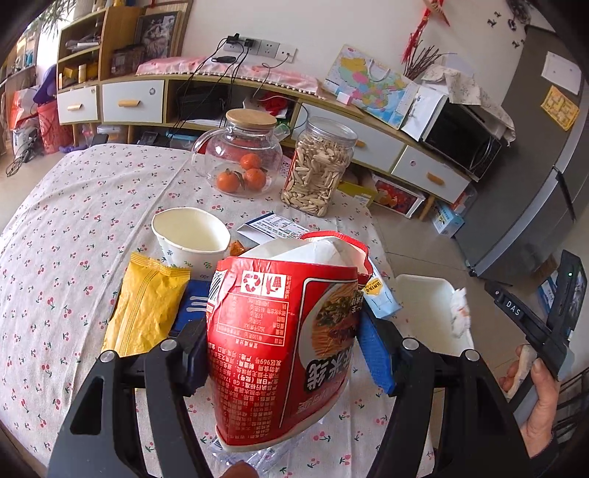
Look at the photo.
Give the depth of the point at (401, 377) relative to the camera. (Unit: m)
0.07 meters.
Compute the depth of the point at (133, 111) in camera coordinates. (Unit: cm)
85 centimeters.
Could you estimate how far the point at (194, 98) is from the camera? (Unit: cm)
89 centimeters.
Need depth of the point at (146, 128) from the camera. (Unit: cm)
96 centimeters.
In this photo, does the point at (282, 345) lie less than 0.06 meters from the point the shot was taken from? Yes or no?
No.
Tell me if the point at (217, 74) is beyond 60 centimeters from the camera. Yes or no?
Yes.
